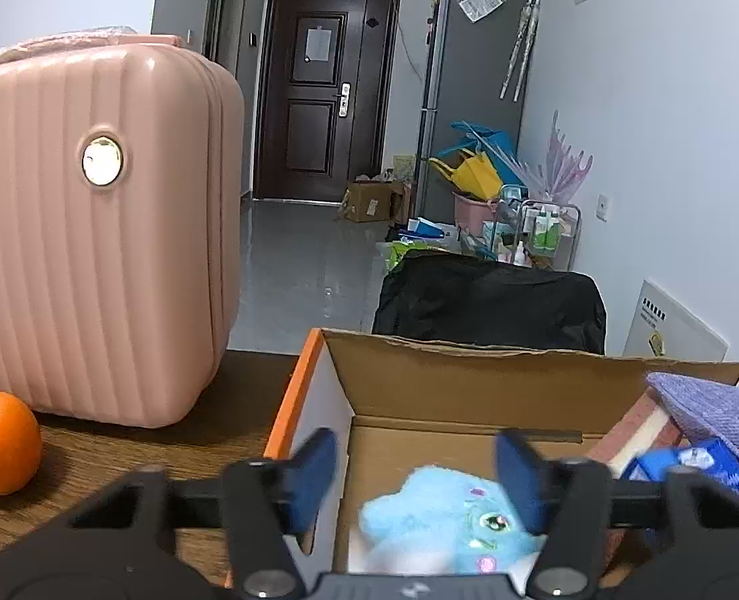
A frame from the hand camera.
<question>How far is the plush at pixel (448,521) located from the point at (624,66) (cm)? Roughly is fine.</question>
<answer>It's about 171 cm.</answer>
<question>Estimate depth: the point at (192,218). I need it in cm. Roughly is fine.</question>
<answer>Depth: 26 cm.</answer>
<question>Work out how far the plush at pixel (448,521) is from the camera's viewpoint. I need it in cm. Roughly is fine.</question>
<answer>21 cm or so.</answer>
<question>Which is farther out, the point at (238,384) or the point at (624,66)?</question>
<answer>Looks like the point at (624,66).</answer>
